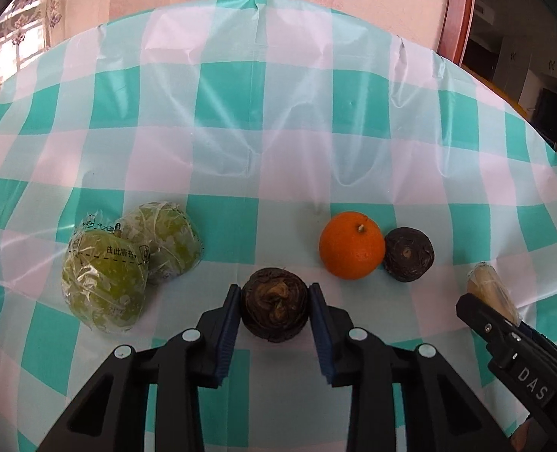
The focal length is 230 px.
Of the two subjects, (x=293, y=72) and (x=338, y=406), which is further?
(x=293, y=72)

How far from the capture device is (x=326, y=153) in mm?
180

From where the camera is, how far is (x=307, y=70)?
0.503 feet

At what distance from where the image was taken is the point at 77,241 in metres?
0.086

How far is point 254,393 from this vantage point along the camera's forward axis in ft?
0.320

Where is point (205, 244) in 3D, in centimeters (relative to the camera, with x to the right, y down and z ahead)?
(-5.1, 1.3, 15.8)

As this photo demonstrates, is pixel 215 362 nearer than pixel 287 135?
Yes

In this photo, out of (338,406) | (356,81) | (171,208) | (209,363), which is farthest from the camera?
(356,81)

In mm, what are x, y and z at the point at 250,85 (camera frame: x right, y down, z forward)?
(-21, -108, 156)

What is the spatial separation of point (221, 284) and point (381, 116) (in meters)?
0.182

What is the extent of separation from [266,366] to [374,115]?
0.199 m

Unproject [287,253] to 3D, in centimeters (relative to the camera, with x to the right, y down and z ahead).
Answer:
(0.6, 1.9, 16.1)

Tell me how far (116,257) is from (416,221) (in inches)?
8.40

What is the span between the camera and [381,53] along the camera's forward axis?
147mm

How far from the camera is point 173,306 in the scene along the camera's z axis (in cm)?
12.5

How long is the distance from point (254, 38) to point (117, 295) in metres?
0.193

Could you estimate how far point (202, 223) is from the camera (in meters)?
0.167

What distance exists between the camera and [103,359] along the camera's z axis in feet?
0.299

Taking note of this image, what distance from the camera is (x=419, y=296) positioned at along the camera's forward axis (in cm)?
14.6

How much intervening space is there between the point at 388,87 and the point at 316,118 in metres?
0.075

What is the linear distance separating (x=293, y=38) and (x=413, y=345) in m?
0.237

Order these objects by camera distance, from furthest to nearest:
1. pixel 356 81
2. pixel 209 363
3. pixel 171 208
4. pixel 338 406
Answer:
pixel 356 81 → pixel 171 208 → pixel 338 406 → pixel 209 363
